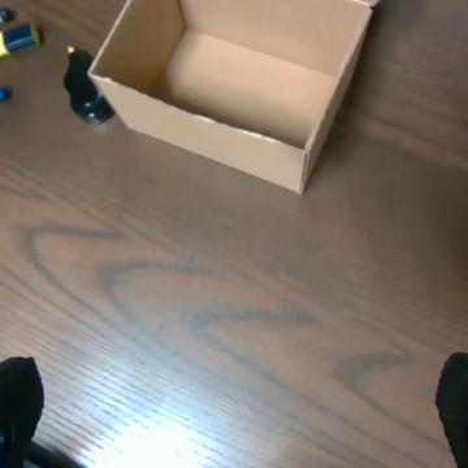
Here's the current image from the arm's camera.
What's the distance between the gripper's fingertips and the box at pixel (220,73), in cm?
40.0
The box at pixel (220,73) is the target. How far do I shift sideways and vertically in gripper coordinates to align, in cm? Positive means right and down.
[-1.9, -4.0]
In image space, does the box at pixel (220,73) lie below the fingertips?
no
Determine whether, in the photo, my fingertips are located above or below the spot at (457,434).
above
